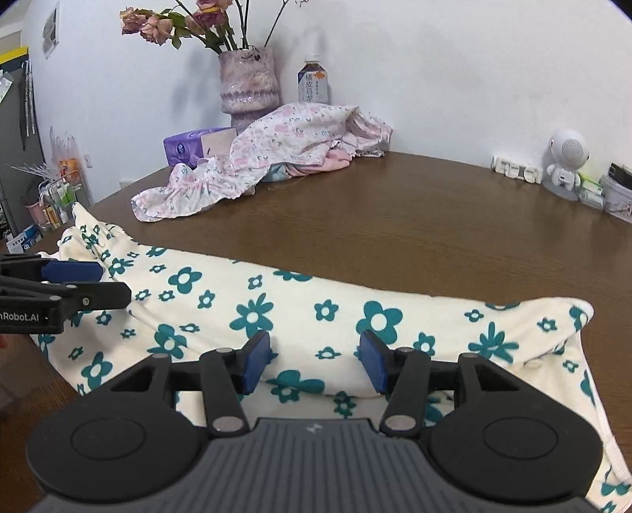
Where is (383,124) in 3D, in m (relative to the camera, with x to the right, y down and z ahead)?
(0.139, -0.293, 0.543)

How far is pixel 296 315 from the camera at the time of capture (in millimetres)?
185

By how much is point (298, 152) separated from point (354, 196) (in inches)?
5.75

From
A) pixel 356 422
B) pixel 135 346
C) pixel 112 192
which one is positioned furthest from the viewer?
pixel 112 192

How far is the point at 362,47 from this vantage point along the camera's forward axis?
0.486m

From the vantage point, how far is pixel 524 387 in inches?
2.44

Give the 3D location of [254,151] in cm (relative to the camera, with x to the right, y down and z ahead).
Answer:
(-9.4, -17.8, 42.3)

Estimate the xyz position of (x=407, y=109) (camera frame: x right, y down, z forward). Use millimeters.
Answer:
(190, -327, 526)

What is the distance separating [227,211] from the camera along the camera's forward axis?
1.154 feet

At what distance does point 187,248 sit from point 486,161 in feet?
1.865

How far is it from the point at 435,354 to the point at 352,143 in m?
0.457

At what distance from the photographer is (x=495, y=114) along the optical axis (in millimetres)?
445

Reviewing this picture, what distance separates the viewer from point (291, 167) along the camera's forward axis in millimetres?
426

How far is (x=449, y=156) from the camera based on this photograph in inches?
21.28

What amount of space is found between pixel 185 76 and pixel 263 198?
66.7 cm

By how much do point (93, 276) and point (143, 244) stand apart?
0.339ft

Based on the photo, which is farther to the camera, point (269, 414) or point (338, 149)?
point (338, 149)

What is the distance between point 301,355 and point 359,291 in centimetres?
5.8

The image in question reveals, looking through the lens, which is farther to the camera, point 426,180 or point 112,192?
point 112,192

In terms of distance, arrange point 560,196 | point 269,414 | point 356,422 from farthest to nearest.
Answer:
point 560,196, point 269,414, point 356,422

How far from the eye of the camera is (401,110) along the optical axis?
0.533 meters

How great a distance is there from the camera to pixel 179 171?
0.370 meters

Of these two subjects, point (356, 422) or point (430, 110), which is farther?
point (430, 110)
